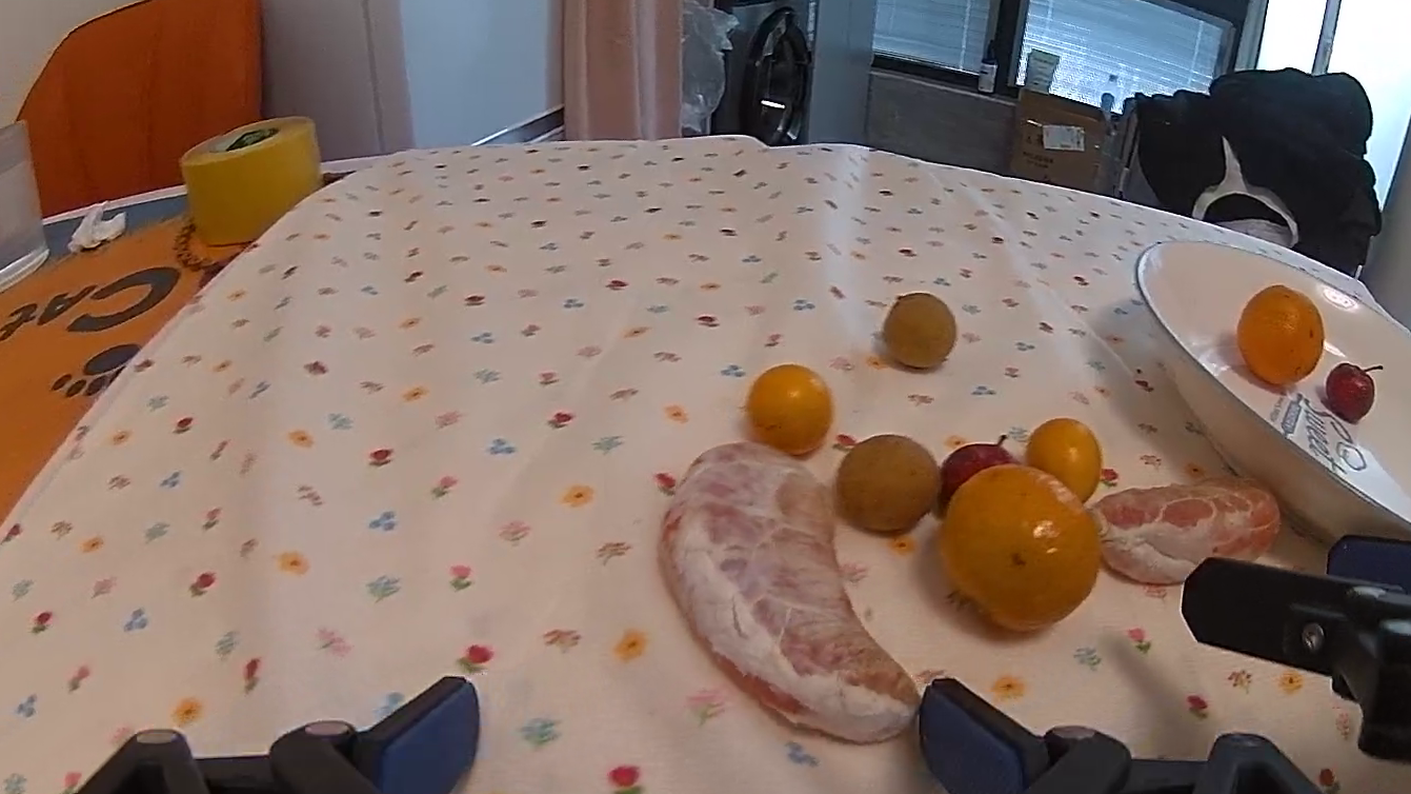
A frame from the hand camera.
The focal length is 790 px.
camera to the long peeled pomelo wedge @ (782, 602) distance pls
Report lengths in m. Digits only. Answer: 0.164
How wide do my fingers need to spread to hold the long peeled pomelo wedge @ (782, 602)? Report lengths in m. Digits only. Answer: 0.036
Which one's further back, the yellow tape roll @ (252, 177) or the orange chair @ (153, 84)? Answer: orange chair
